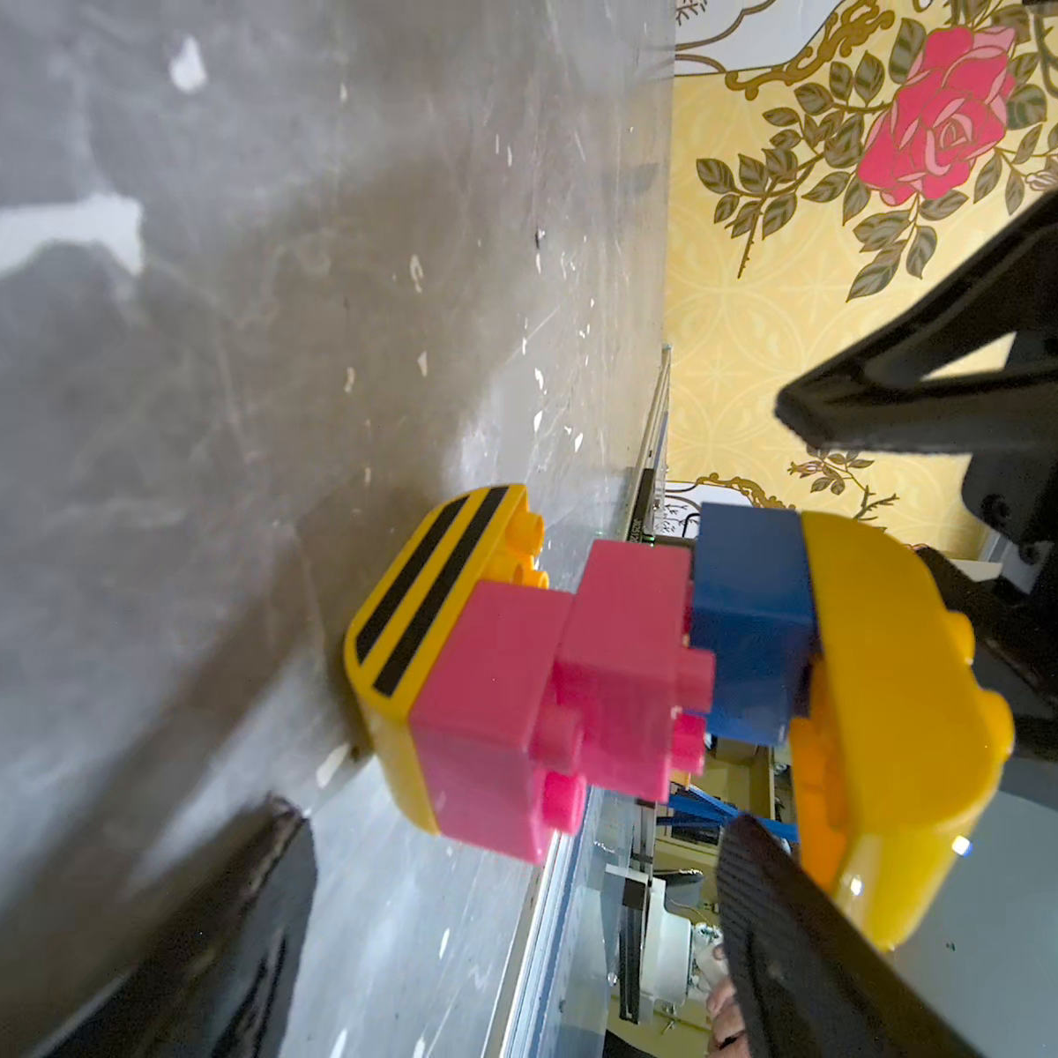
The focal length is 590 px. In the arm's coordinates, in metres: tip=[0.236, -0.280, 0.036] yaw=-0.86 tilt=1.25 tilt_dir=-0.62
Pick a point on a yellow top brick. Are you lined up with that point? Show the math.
Yellow top brick: pixel (890, 687)
Spot straight below the gripper: (501, 846)
Error right in the picture ~ 0.010 m
Error up in the picture ~ 0.031 m
Picture right, in the arm's axes = (cos(yaw), sin(yaw)) = (cos(-0.86), sin(-0.86)) = (0.652, -0.758)
Picture up, in the arm's axes = (-sin(yaw), cos(yaw)) = (0.758, 0.652)
Move = error right * picture right + error up * picture up = 0.010 * (0.652, -0.758) + 0.031 * (0.758, 0.652) = (0.030, 0.013) m
Goal = tip + move = (0.236, -0.280) + (0.030, 0.013) = (0.266, -0.267) m
Distance to move = sqrt(0.030**2 + 0.013**2) = 0.033 m
Lined up (within 0.02 m)? 0.033 >= 0.02, so no
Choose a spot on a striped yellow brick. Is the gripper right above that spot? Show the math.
Striped yellow brick: pixel (411, 588)
Spot straight below the gripper: (501, 846)
Error right in the picture ~ 0.017 m (measured in the arm's xy plane; from this camera angle, the point appears left of the landing spot)
Error up in the picture ~ 0.033 m
Picture right, in the arm's axes = (cos(yaw), sin(yaw)) = (cos(-0.86), sin(-0.86)) = (0.652, -0.758)
Picture up, in the arm's axes = (-sin(yaw), cos(yaw)) = (0.758, 0.652)
Move = error right * picture right + error up * picture up = 0.017 * (0.652, -0.758) + 0.033 * (0.758, 0.652) = (0.036, 0.009) m
Goal = tip + move = (0.236, -0.280) + (0.036, 0.009) = (0.272, -0.271) m
Distance to move = sqrt(0.036**2 + 0.009**2) = 0.037 m
Lined up (within 0.02 m)? 0.037 >= 0.02, so no
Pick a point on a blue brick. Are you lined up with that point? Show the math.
Blue brick: pixel (751, 623)
Spot straight below the gripper: (501, 846)
Error right in the picture ~ 0.022 m
Error up in the picture ~ 0.031 m
Picture right, in the arm's axes = (cos(yaw), sin(yaw)) = (cos(-0.86), sin(-0.86)) = (0.652, -0.758)
Picture up, in the arm's axes = (-sin(yaw), cos(yaw)) = (0.758, 0.652)
Move = error right * picture right + error up * picture up = 0.022 * (0.652, -0.758) + 0.031 * (0.758, 0.652) = (0.038, 0.004) m
Goal = tip + move = (0.236, -0.280) + (0.038, 0.004) = (0.274, -0.276) m
Distance to move = sqrt(0.038**2 + 0.004**2) = 0.038 m
Lined up (within 0.02 m)? 0.038 >= 0.02, so no
